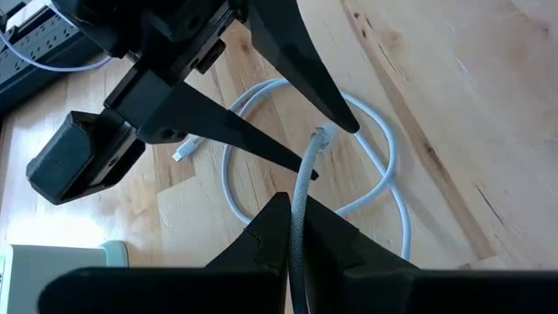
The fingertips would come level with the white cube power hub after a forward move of 2 in.
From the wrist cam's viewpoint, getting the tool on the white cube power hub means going down.
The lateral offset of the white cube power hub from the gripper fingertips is 7 in to the left.
